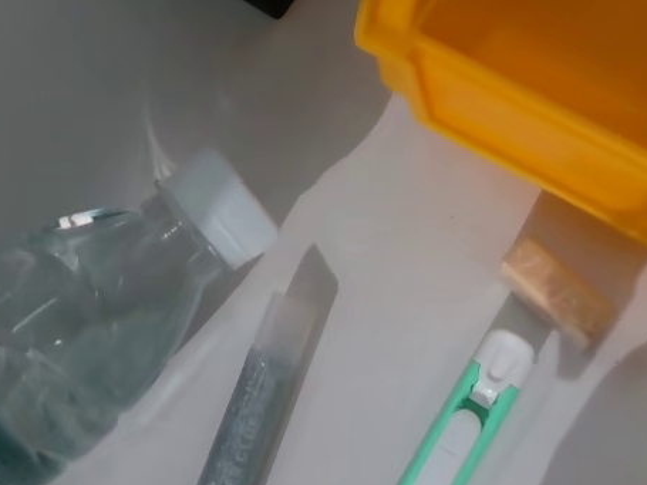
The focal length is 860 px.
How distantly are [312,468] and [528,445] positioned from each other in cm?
6.0

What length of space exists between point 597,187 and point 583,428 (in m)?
0.068

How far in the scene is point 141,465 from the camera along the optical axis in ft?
0.814

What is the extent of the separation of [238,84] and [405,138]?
58mm

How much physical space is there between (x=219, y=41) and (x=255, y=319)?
0.093 m

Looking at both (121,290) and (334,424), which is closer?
(121,290)

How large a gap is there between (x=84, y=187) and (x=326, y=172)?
0.077 meters

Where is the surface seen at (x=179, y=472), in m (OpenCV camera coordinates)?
(-0.041, 0.065, 0.246)

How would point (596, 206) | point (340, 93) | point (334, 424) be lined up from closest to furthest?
point (596, 206)
point (334, 424)
point (340, 93)

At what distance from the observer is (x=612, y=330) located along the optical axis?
0.239 metres

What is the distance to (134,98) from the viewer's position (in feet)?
0.928

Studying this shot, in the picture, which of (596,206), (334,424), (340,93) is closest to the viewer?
(596,206)

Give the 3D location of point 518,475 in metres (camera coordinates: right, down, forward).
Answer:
(0.053, 0.063, 0.232)

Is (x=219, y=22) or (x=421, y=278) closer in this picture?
(x=421, y=278)

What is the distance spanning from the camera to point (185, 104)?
0.916 ft

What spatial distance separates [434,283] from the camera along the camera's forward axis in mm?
251

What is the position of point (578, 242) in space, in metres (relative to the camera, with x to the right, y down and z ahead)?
(0.074, 0.000, 0.247)

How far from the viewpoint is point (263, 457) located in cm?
23.9

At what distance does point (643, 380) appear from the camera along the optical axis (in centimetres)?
23.4

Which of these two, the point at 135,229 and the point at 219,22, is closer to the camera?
the point at 135,229

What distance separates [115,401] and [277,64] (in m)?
0.119

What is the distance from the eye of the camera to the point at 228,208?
221 mm

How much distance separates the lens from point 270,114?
274 mm
